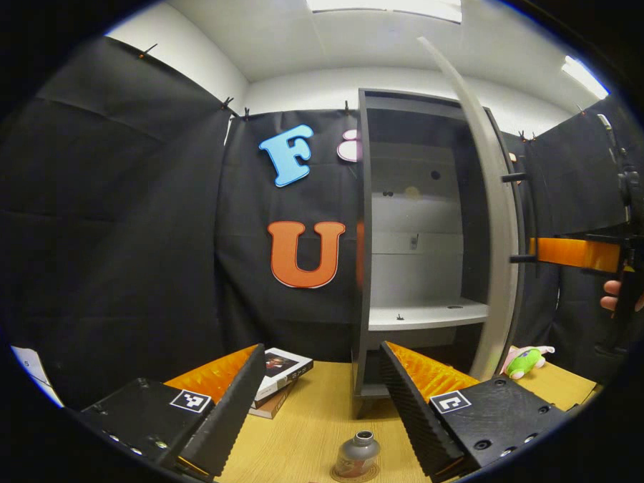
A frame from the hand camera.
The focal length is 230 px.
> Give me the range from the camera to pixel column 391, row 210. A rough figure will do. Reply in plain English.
Pixel column 391, row 210 is at a depth of 0.67 m.
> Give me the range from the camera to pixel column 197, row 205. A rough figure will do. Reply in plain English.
Pixel column 197, row 205 is at a depth of 0.81 m.
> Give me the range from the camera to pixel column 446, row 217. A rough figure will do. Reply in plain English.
Pixel column 446, row 217 is at a depth of 0.64 m.
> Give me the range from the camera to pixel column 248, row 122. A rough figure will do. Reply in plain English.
Pixel column 248, row 122 is at a depth of 1.04 m.
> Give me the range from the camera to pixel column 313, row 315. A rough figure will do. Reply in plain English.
Pixel column 313, row 315 is at a depth of 0.82 m.
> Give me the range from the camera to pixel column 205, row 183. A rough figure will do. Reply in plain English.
Pixel column 205, row 183 is at a depth of 0.84 m.
